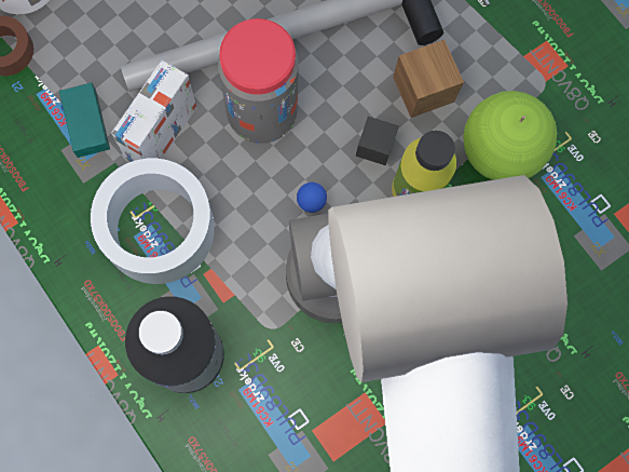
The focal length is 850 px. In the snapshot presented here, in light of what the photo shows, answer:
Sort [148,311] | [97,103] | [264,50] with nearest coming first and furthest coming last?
[148,311], [264,50], [97,103]

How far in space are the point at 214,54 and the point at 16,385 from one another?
42.29 inches

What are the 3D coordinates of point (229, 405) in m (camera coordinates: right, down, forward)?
(-0.075, 0.150, 0.742)

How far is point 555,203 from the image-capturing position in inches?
31.35

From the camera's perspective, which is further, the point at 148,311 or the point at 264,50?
the point at 264,50

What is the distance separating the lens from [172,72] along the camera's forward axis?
2.419 ft

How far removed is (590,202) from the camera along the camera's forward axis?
2.616 ft

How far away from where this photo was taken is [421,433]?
312 millimetres

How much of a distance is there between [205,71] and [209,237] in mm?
172

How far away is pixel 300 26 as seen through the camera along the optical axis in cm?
80.7

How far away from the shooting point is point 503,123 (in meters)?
0.73

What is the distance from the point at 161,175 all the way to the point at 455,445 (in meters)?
0.49

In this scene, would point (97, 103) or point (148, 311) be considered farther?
point (97, 103)

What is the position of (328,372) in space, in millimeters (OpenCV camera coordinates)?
(13, 121, 752)

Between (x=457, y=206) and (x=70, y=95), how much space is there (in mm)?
575

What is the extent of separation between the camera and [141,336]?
23.55 inches

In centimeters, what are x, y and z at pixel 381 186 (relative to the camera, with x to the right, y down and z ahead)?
(6.2, -4.6, 79.5)

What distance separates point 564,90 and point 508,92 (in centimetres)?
9.8

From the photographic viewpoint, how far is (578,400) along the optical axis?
2.469ft

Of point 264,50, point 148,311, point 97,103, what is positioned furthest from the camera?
point 97,103

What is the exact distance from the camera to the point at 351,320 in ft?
1.01

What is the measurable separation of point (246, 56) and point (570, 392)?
405 mm
